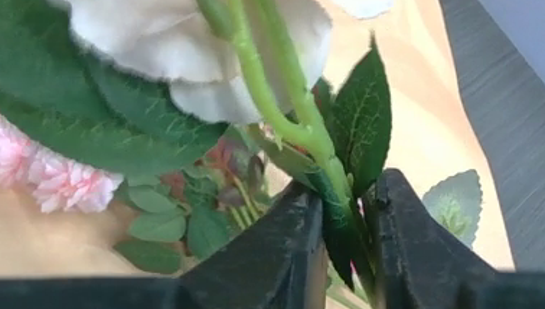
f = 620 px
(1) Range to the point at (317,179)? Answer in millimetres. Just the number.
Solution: 123
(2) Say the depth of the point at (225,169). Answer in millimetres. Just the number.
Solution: 487
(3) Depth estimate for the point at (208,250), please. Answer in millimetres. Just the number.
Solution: 464
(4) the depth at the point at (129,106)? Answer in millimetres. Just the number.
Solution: 118
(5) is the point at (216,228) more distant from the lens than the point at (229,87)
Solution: Yes
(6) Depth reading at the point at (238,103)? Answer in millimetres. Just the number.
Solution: 116
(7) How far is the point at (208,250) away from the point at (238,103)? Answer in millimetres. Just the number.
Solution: 358
